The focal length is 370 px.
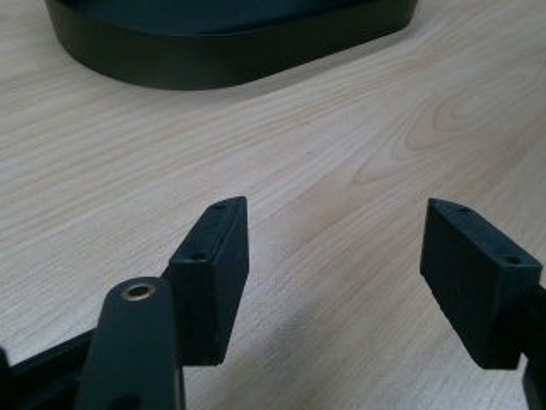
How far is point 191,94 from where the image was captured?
207mm

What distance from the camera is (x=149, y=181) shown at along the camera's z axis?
0.539ft

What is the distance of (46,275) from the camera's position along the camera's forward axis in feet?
0.435

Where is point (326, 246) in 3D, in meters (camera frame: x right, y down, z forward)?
(0.022, 0.017, 0.151)

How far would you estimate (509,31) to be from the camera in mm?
321

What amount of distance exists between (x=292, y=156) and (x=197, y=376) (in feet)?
0.353

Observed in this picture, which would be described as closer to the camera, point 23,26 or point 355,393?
point 355,393

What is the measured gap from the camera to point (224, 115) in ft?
0.651

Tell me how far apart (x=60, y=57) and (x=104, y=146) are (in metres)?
0.081

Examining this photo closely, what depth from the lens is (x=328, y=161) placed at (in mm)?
184

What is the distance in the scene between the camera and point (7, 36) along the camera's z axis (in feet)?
0.726

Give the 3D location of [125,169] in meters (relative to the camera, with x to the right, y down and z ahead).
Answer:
(-0.064, -0.015, 0.167)

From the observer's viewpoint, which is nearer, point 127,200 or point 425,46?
point 127,200

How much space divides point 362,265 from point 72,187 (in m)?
0.123

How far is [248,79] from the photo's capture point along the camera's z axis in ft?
0.715

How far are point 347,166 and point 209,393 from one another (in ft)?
0.385

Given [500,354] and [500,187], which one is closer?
[500,354]
